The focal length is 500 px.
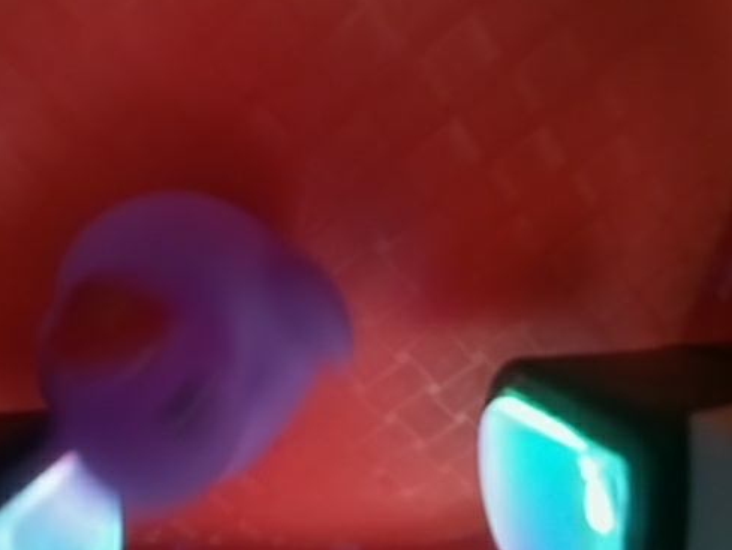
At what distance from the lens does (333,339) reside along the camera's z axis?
0.234 feet

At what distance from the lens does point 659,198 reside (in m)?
0.073

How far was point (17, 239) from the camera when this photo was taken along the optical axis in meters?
0.056

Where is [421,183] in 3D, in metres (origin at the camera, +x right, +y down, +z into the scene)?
(0.007, -0.012, 0.064)

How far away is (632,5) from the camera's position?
0.060 metres

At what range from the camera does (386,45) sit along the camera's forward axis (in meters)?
0.056

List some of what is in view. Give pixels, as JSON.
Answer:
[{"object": "blurry purple duck", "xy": [186, 345]}]

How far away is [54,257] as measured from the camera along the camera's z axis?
0.058 m

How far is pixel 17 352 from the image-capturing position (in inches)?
2.46

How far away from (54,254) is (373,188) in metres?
0.042

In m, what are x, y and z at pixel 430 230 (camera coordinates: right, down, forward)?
(0.009, -0.006, 0.067)

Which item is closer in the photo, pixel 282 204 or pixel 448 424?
pixel 282 204

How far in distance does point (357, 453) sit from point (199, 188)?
5.0 cm

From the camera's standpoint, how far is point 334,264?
67 mm

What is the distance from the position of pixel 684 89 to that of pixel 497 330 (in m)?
0.041
